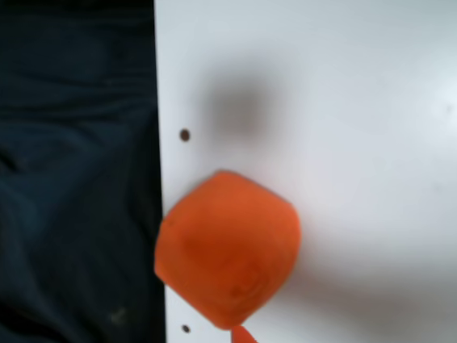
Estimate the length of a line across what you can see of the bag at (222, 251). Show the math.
Actual size ~ 7.6 cm
Edge pixels: (183, 298), (272, 192)
Size in the image = sqrt((272 - 183)**2 + (298 - 192)**2) = 138 px
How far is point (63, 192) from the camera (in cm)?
26.0
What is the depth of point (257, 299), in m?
0.134
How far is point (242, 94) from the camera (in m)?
0.156
